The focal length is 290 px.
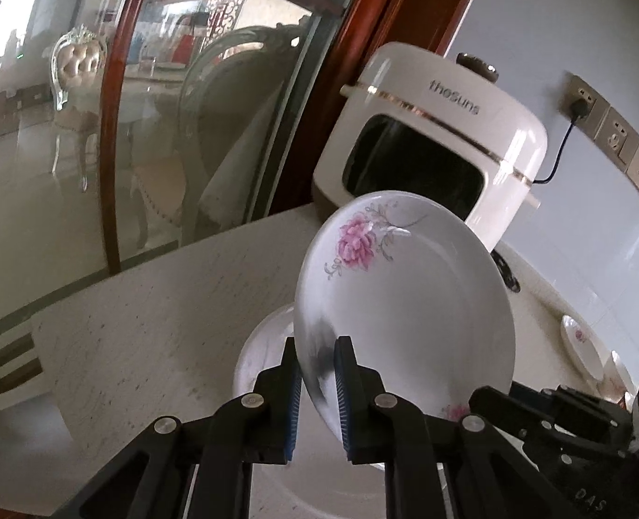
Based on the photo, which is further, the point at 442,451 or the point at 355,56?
the point at 355,56

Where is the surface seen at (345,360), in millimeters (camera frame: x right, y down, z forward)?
(10, 39, 105)

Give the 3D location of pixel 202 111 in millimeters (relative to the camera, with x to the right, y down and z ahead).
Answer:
(-160, -204, 331)

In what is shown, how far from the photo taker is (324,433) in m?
0.146

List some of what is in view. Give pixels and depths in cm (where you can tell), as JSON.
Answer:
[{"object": "rice cooker", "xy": [434, 135], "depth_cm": 21.4}, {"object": "flowered plate", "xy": [403, 296], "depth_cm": 18.0}, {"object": "tabletop", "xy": [158, 322], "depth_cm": 15.9}, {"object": "wall socket", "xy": [580, 98]}]

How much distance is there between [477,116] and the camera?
193mm

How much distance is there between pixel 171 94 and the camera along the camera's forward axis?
0.887ft

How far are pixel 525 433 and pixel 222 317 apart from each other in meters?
0.197

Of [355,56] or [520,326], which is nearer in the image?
[520,326]

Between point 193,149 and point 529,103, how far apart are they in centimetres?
57.2

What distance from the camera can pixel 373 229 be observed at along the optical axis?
190mm

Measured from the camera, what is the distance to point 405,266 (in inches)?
7.49

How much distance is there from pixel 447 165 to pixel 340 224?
4.93 inches

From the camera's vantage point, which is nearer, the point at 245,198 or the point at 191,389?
the point at 191,389

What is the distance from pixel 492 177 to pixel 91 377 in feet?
1.081

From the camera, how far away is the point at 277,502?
10.5 cm

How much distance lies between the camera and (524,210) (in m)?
0.428

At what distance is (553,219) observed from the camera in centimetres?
39.5
